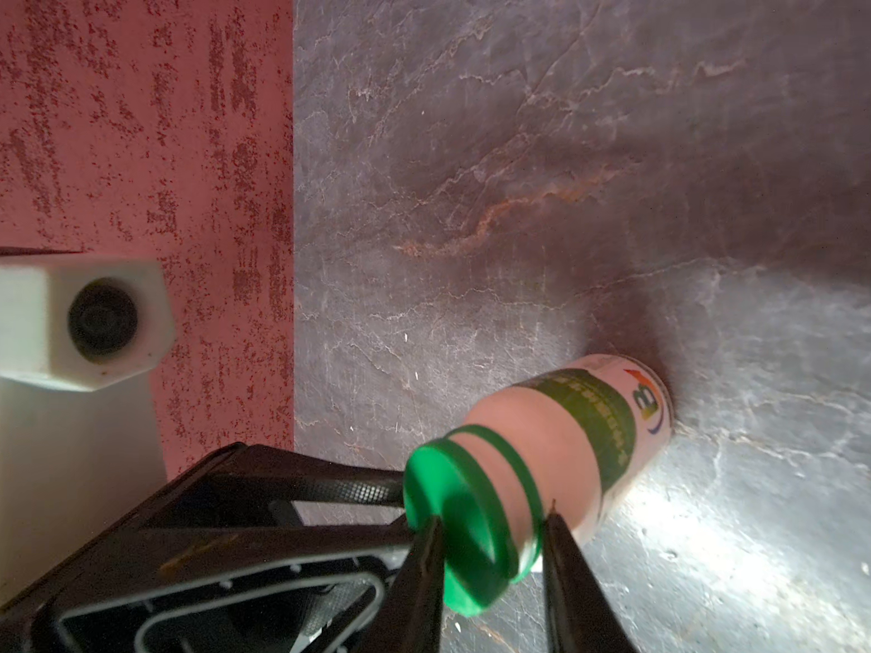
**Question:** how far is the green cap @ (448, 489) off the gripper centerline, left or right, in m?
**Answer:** left: 0.01

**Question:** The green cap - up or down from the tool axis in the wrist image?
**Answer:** up

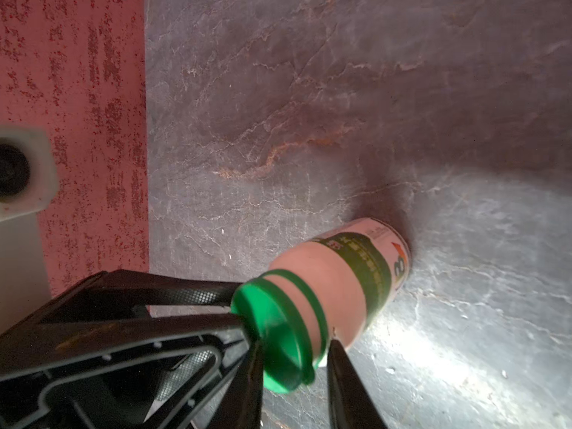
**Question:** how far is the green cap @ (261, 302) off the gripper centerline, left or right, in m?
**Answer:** left: 0.01

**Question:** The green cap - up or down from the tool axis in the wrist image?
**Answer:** up

